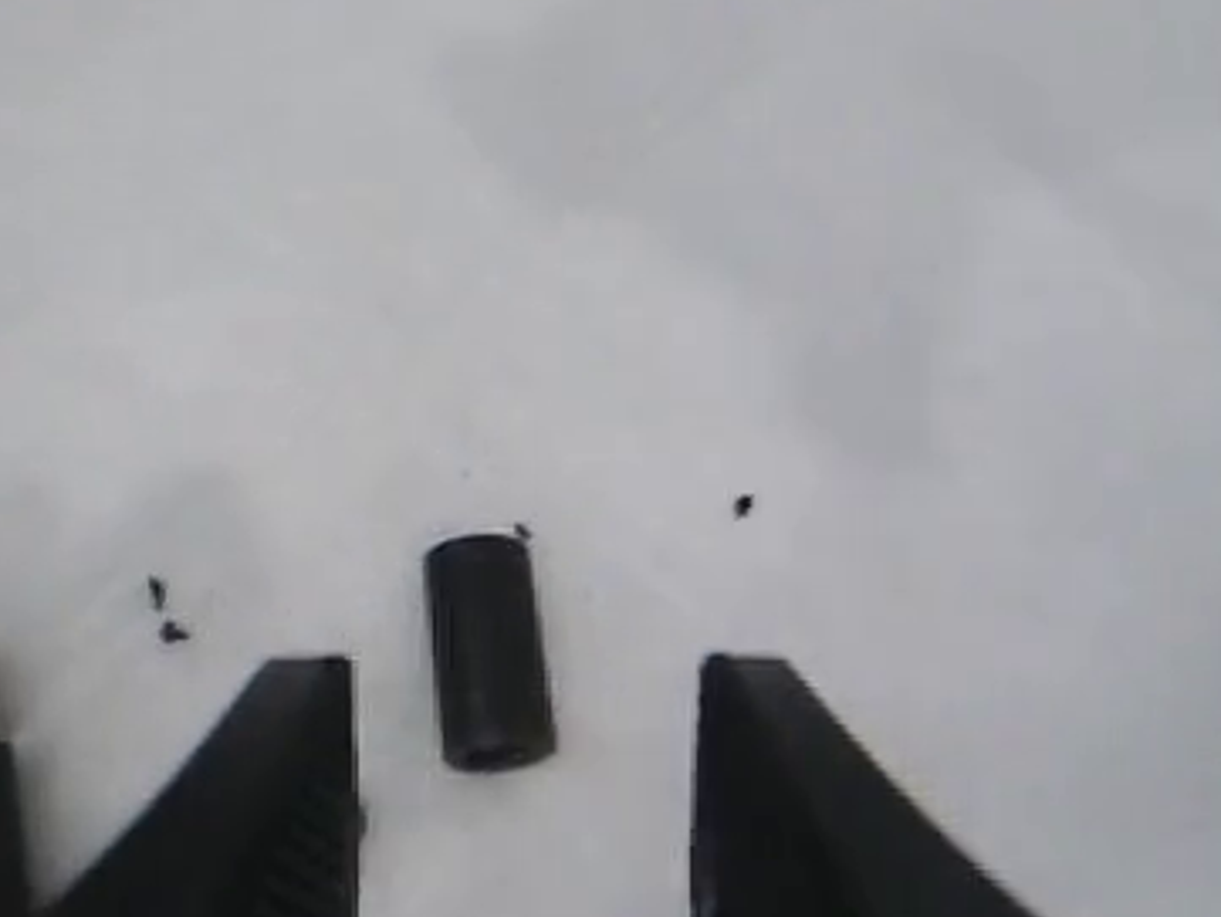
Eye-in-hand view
How far does the lone sleeve at (485, 654) extend at its longest? In centimetres, please.
4

Would the lone sleeve at (485, 654) make it through a 4 centimeters-wide passage? (yes/no)
yes

If I'm looking through this camera, how far away is the lone sleeve at (485, 654)? In centimetres, please.
25

